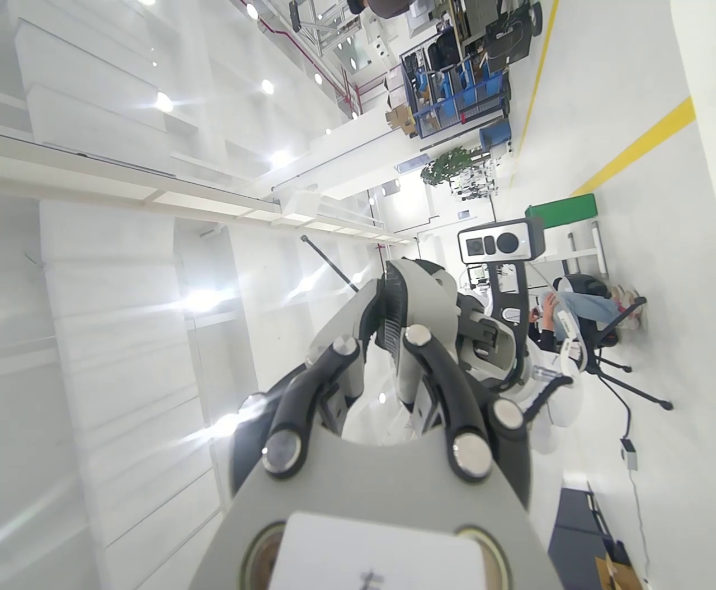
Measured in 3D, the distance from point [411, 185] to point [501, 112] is 309 centimeters.
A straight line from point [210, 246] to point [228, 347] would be 175 centimeters long.
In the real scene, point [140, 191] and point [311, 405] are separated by 472 centimeters, point to point.
